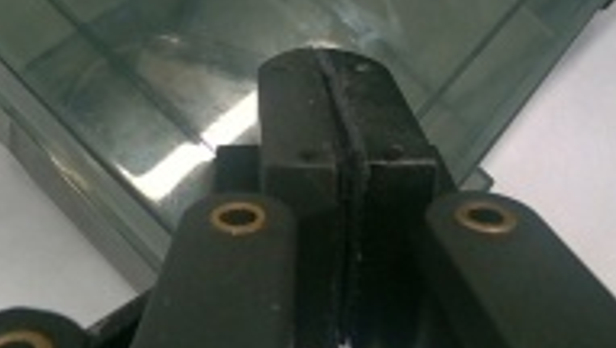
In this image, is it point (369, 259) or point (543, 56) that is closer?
point (369, 259)

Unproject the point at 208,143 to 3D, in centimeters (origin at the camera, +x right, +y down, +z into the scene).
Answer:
(-1.6, -0.5, 11.1)

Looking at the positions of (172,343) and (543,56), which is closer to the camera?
(172,343)

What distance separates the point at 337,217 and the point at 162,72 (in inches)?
2.27

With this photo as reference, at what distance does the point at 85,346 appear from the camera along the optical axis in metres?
0.061

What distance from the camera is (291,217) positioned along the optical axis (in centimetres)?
7.6

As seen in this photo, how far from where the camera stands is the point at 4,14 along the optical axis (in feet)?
0.376

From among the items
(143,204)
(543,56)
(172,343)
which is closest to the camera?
(172,343)

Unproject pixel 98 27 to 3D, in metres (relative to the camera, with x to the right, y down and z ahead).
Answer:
(-0.038, -0.027, 0.123)

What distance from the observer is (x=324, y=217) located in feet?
0.267

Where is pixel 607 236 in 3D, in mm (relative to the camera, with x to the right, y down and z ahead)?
(81, 17, 202)

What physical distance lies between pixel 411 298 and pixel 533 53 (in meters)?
0.093

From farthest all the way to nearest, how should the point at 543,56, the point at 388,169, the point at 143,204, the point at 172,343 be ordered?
the point at 543,56 > the point at 143,204 > the point at 388,169 > the point at 172,343

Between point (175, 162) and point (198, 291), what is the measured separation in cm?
5.4

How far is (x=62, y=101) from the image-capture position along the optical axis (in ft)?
0.373

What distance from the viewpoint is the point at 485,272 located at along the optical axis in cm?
6.8

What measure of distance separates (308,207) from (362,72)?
31mm

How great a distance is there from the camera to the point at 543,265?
7.0 centimetres

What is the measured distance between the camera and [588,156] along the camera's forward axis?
0.688 feet

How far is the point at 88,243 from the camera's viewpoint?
0.483 ft
